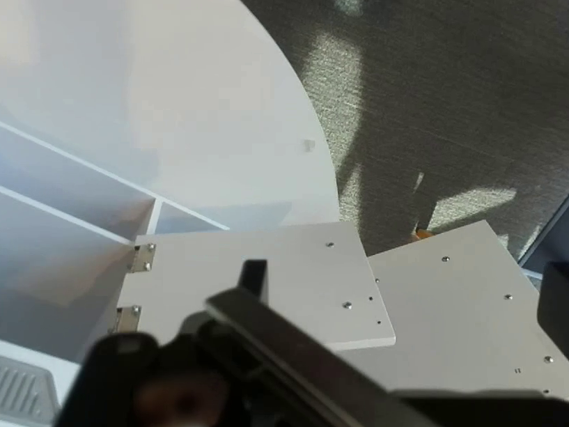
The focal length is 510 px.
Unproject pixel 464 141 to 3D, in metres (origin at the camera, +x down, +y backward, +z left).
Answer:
(-0.195, -1.366, -0.489)

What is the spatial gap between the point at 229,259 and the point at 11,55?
339 millimetres

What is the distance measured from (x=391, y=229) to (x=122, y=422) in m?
1.46

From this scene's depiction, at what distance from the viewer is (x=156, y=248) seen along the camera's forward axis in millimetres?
525

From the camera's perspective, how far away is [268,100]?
625 mm

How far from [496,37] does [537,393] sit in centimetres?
99.3

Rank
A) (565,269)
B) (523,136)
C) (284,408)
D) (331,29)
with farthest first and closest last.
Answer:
(523,136)
(331,29)
(565,269)
(284,408)

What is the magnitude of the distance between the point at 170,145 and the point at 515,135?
1.06m

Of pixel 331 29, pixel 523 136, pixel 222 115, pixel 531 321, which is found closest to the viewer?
pixel 531 321

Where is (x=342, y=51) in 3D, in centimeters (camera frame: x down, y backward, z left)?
(-39.1, -122.1, -14.0)

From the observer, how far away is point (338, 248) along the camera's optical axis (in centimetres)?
50.2

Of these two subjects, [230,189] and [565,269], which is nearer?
[565,269]

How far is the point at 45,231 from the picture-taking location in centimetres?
52.5

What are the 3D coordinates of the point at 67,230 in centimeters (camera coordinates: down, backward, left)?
(1.7, -52.8, 21.8)

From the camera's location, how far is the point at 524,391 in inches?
19.21

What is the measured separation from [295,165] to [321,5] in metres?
0.64

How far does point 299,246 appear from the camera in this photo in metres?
0.51

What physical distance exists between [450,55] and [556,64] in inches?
11.14

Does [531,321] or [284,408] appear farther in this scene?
[531,321]

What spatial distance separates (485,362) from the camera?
0.53m

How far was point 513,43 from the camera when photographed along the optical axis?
1.23 meters

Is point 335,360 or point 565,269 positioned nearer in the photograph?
point 335,360

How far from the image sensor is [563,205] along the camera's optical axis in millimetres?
1494
